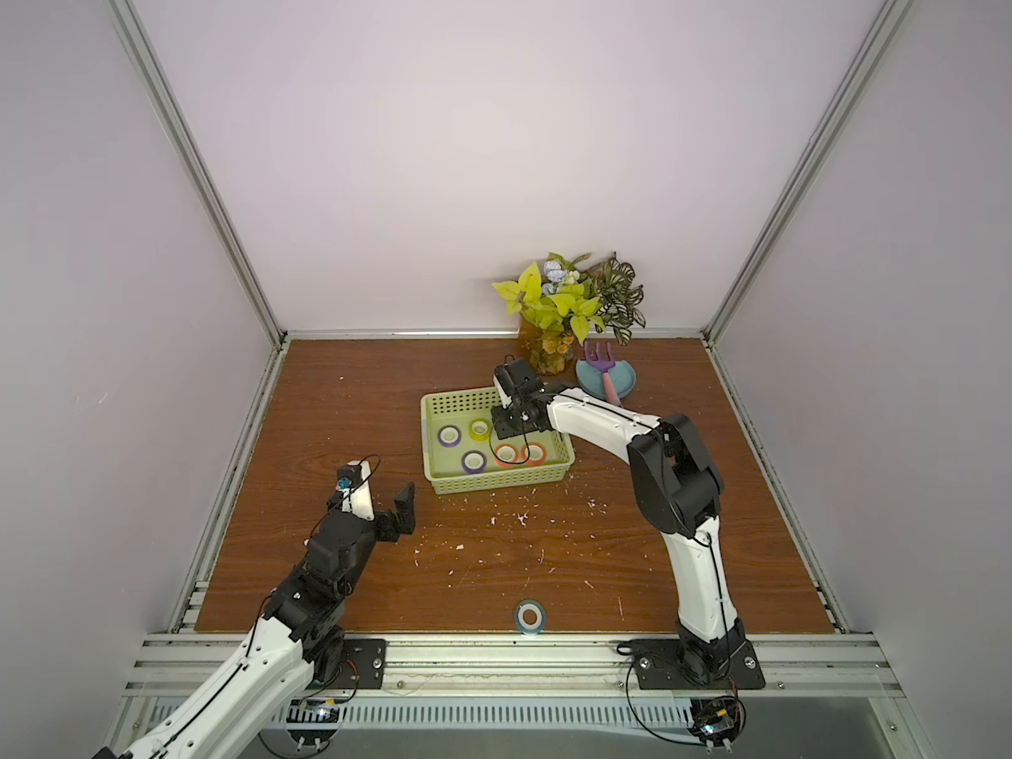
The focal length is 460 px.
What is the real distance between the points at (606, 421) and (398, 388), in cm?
61.5
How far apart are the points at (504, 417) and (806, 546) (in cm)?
66.0
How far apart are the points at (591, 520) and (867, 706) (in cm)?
48.5
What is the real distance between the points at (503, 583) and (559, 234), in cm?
72.0
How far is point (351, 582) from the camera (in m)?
0.65
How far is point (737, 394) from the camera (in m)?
1.17
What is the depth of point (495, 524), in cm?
90.2
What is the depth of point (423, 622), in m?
0.79
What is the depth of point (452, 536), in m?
0.89
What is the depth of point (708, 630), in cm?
62.9
